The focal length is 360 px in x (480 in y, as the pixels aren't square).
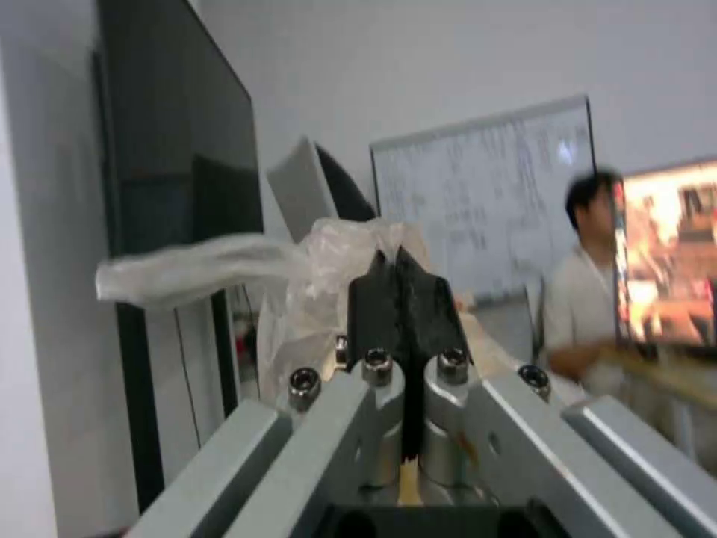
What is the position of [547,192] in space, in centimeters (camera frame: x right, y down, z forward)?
(141.0, -42.4, 270.9)

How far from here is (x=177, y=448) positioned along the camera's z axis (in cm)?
109.4

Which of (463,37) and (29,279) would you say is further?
(463,37)

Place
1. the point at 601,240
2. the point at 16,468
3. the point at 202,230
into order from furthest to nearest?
the point at 601,240 > the point at 202,230 > the point at 16,468

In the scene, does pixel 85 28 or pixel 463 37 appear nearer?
pixel 85 28

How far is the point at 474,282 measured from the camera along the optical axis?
8.845 ft

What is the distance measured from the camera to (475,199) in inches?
106.29

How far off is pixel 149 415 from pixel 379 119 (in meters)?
2.427

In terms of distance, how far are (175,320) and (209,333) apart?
240 millimetres

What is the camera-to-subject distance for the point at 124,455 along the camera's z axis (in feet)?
2.776

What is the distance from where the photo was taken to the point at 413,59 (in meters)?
2.847

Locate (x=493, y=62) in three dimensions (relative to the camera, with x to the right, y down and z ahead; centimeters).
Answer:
(104.1, -119.2, 279.9)

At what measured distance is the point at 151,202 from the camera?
2.552ft

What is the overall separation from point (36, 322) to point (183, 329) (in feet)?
1.736

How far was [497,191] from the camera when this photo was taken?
270.2 centimetres

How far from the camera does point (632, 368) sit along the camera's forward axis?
1.194 metres

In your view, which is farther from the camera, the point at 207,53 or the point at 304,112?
the point at 304,112

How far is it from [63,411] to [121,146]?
0.403 meters

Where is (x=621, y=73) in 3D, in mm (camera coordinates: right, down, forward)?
(1992, -1103, 2729)

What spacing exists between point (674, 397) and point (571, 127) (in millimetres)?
2109

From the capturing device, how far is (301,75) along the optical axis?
9.555ft

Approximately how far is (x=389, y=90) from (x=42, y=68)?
2.409 meters

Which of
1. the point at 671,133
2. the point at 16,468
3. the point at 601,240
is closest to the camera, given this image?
the point at 16,468
